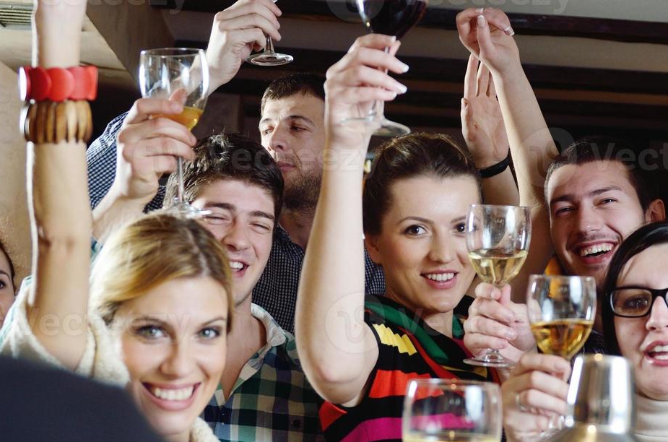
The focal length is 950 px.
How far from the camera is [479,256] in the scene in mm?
1387

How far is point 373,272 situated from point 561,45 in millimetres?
3650

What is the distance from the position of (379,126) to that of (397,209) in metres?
0.53

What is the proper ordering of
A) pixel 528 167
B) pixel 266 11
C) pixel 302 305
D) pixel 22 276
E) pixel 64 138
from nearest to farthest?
pixel 64 138, pixel 302 305, pixel 266 11, pixel 528 167, pixel 22 276

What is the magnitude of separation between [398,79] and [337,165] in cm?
539

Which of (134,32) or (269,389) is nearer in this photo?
(269,389)

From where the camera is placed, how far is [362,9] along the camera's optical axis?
122 centimetres

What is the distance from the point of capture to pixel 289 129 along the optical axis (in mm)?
2644

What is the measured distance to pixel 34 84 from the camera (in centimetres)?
102

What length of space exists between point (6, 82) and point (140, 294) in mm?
4554

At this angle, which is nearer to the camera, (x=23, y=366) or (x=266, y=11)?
(x=23, y=366)

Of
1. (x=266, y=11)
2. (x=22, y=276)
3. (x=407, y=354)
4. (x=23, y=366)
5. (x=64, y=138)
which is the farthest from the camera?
(x=22, y=276)

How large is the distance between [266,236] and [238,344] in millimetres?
191

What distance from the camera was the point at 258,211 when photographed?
167 centimetres

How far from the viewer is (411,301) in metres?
1.67

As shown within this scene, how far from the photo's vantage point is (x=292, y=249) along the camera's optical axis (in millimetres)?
2486

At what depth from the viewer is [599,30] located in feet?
16.4

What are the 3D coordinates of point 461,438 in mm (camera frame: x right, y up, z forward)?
(113, -192, 845)

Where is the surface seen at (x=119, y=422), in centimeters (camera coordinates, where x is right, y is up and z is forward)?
(-7, -6, 30)

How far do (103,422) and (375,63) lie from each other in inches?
33.7

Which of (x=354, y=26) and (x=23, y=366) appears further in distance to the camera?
(x=354, y=26)

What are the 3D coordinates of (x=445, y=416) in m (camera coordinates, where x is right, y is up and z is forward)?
(0.10, -0.18, 0.86)

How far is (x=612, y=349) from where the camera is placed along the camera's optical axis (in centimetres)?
144
